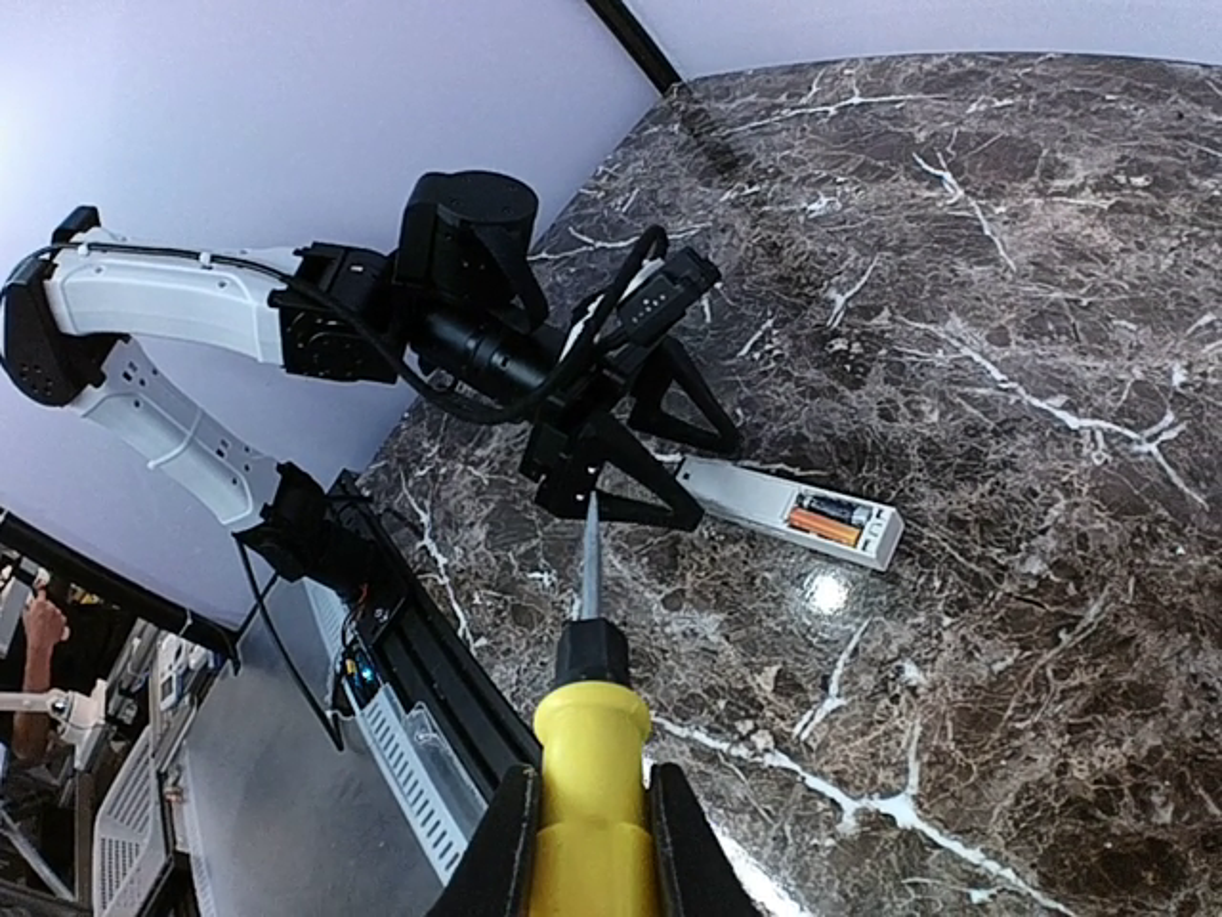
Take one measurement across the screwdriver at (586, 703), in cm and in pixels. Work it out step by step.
Actual size ~ 1.6 cm
Edge pixels: (541, 703), (644, 703)
Size in the image = 644 - 541 = 103 px
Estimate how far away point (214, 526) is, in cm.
73.1
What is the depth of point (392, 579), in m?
0.59
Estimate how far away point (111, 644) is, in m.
1.13
